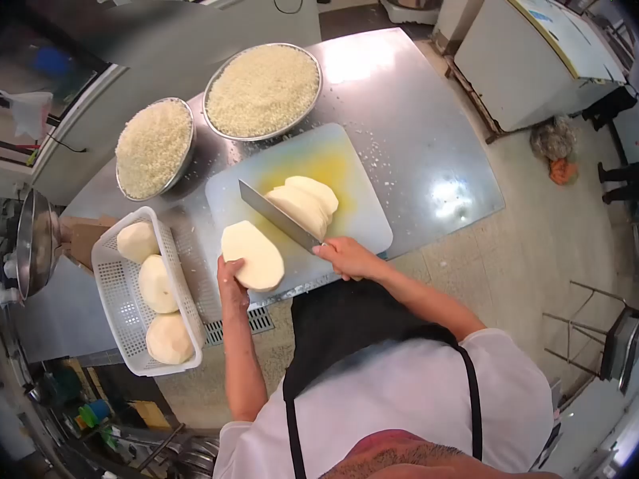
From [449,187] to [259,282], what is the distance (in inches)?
20.53

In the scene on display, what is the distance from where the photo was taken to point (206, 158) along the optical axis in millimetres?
639

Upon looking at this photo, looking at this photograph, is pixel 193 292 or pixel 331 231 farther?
pixel 193 292

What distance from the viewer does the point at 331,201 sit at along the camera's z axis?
0.536 metres

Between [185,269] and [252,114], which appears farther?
[185,269]

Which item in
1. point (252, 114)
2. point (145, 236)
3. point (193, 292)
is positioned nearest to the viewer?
point (252, 114)

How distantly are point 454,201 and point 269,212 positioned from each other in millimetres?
475

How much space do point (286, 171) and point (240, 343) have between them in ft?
1.302

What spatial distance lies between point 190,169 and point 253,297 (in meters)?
0.419

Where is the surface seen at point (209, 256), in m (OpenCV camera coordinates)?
(-0.300, 0.045, 0.627)

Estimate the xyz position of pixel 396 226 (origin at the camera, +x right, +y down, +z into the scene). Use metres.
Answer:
(0.190, -0.032, 0.588)

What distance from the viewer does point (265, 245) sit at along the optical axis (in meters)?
0.488

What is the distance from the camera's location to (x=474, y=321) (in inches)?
13.60

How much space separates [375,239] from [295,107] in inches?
13.82

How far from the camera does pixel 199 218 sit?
25.07 inches

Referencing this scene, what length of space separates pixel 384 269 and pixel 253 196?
1.103 ft

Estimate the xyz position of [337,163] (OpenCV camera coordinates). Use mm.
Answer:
(42, -176, 556)

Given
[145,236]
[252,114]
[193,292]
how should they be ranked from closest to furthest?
[252,114], [145,236], [193,292]

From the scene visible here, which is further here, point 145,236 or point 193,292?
point 193,292

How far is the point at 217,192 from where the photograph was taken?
0.593 meters

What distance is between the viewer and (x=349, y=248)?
1.497ft

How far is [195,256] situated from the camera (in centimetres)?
63.4

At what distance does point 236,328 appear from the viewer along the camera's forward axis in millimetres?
426
